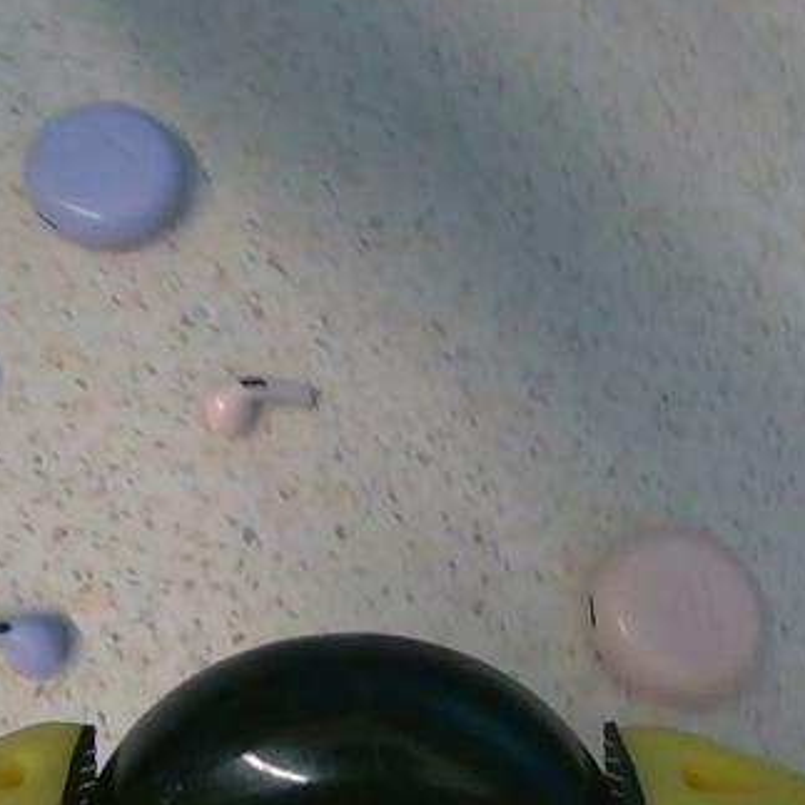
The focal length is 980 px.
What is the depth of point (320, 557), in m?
0.278
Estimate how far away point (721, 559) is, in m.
0.279
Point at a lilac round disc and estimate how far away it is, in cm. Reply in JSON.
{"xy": [103, 168], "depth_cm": 29.9}
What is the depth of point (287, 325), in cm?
30.8
